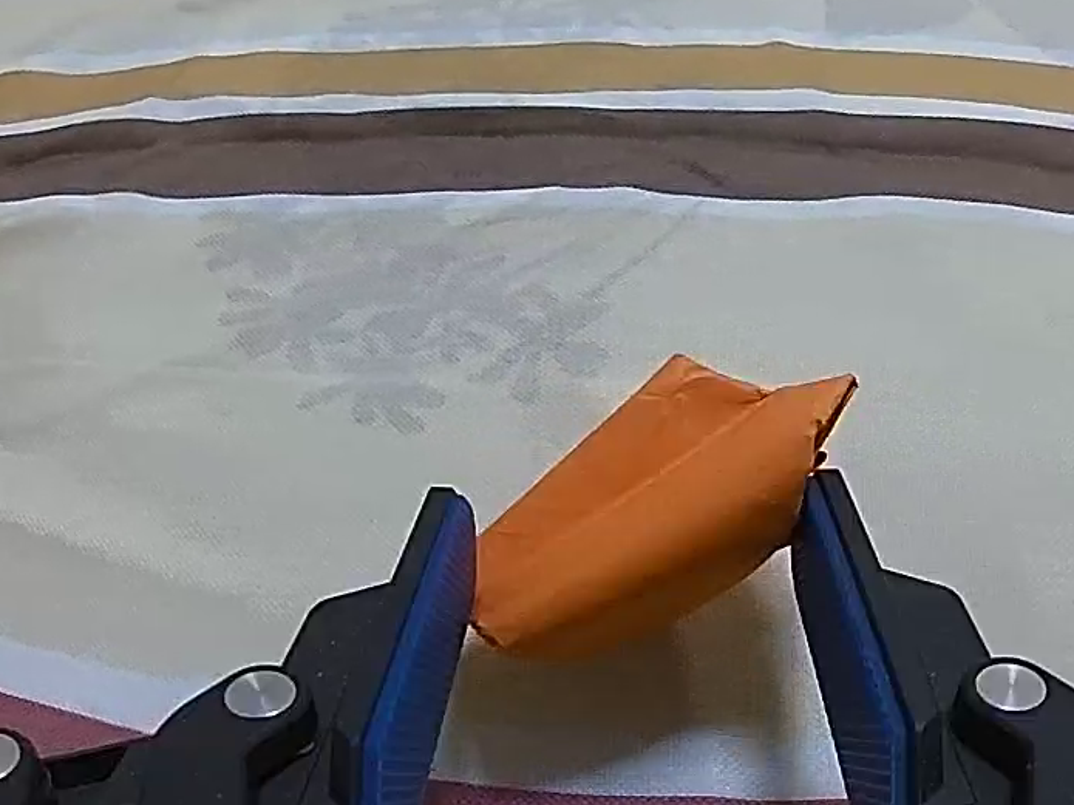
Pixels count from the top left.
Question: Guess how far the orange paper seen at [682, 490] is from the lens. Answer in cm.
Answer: Roughly 11.5 centimeters from the viewpoint.

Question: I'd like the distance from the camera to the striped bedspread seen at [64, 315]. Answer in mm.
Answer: Close to 179 millimeters.

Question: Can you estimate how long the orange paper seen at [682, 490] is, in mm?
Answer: That's around 50 millimeters.

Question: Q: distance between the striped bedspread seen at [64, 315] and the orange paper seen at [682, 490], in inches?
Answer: About 5.7 inches, straight-line.

